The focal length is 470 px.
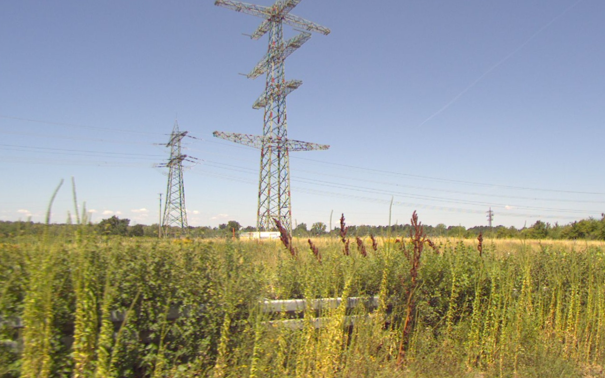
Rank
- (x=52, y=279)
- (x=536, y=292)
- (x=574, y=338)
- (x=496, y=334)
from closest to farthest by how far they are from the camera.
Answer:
1. (x=52, y=279)
2. (x=496, y=334)
3. (x=574, y=338)
4. (x=536, y=292)

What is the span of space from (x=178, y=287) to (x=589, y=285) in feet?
18.7

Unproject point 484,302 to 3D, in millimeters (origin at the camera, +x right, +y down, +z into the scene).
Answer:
(2124, 1268, 5313)

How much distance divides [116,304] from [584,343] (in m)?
5.06

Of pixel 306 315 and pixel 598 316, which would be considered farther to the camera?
pixel 598 316

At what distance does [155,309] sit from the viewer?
375 cm

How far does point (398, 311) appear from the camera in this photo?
507 centimetres

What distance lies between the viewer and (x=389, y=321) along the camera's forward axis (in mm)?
5054

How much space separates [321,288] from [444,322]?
1481 mm

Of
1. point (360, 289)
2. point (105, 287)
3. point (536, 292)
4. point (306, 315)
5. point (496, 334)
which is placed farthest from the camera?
point (536, 292)

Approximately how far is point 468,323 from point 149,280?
11.3ft

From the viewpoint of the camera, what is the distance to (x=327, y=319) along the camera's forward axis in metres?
4.40

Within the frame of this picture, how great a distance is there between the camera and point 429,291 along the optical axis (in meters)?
5.24

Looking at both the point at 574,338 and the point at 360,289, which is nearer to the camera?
the point at 360,289

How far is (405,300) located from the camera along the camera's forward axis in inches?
188

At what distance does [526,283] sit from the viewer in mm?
6006

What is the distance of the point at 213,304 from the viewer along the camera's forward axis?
13.3 ft

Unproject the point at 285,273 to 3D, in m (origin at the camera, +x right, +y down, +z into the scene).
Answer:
(-0.18, 0.84, 4.71)

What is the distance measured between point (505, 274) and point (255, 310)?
3733 millimetres

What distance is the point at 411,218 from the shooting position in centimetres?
478

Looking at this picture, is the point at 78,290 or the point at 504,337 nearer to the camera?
the point at 78,290

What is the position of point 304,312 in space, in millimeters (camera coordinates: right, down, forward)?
(22, 1154, 4460)

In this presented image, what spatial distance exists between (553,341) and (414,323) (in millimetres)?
1511
